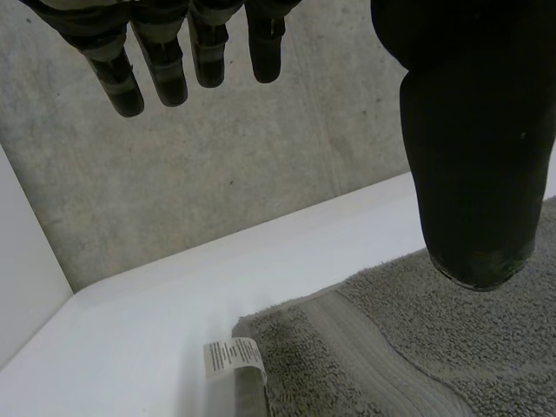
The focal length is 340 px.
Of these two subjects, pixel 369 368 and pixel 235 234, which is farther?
pixel 235 234

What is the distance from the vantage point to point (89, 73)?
604 mm

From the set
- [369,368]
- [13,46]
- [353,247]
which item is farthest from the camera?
[13,46]

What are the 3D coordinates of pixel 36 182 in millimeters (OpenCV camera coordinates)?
(-442, -52, 618)

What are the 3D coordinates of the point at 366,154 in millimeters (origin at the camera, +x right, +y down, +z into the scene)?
(187, -122, 728)

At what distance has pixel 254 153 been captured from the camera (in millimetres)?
684

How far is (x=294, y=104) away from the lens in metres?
0.68

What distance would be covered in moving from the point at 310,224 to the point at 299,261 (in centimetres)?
15.5

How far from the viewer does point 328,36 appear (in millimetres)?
670

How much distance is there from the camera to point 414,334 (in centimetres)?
25.4

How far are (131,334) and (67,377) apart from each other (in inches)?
2.80

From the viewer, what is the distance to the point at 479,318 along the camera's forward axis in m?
0.25

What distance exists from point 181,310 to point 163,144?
1.169 ft

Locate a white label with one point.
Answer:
[234, 358]

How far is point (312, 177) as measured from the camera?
2.346 feet

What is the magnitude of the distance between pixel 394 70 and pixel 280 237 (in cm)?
43.5

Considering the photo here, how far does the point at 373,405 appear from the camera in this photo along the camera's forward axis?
20.8 cm

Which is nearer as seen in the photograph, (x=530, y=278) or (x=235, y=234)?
(x=530, y=278)
